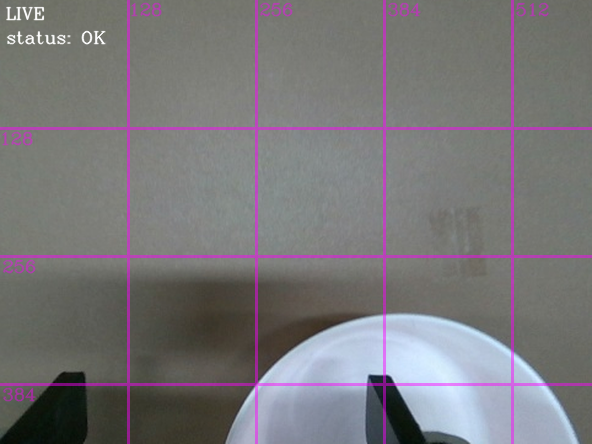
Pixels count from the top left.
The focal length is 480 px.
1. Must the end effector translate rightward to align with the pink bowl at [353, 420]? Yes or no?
Yes.
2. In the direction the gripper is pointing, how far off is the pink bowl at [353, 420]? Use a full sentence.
Ignoring sideways offset, the pink bowl at [353, 420] is ahead of the fingertips along the gripper's pointing direction by 2.5 centimeters.
